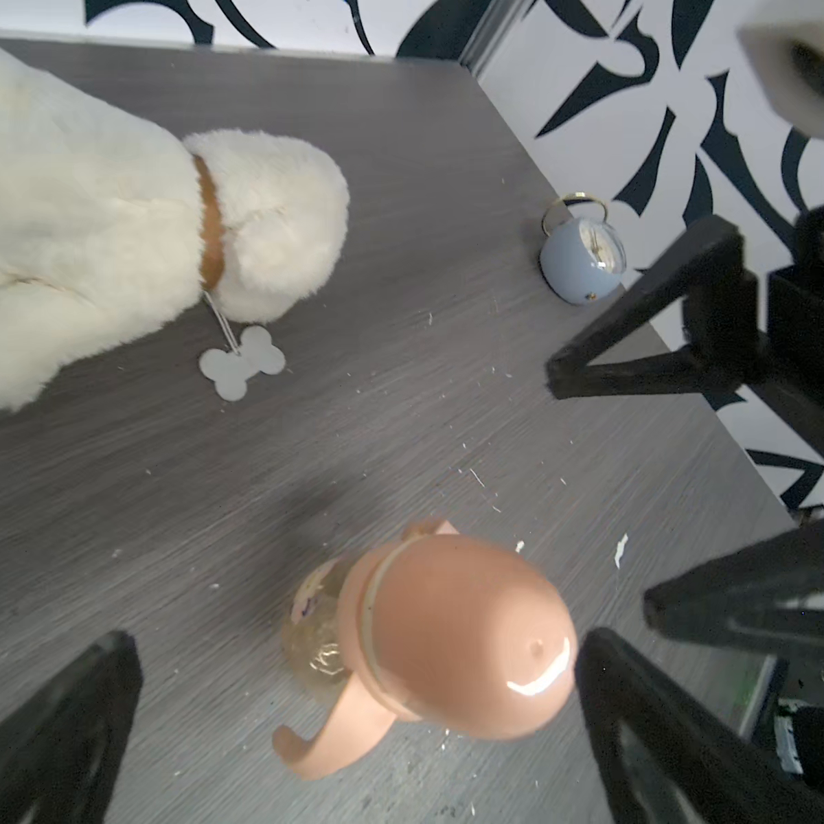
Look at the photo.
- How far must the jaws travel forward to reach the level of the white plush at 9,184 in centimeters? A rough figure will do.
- About 13 centimeters
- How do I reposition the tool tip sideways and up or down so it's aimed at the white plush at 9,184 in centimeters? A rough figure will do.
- Left by 13 centimeters and up by 8 centimeters
